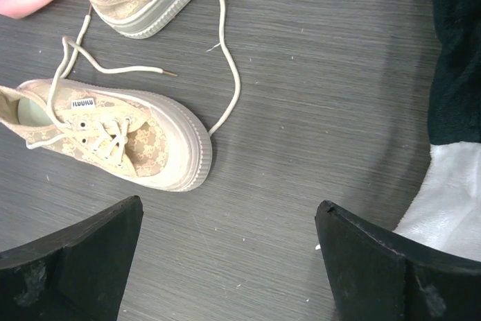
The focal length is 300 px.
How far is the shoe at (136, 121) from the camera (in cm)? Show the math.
True size ≈ 21.8 cm
Edge pixels: (22, 84), (211, 146)
Size in the image = √((211 − 22)² + (146 − 84)²) = 199 px
Depth = focal length × true size ÷ size in the image = 300 × 21.8 ÷ 199 = 32.9 cm
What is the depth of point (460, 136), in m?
0.190
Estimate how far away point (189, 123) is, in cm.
30.7
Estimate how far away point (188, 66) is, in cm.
33.2
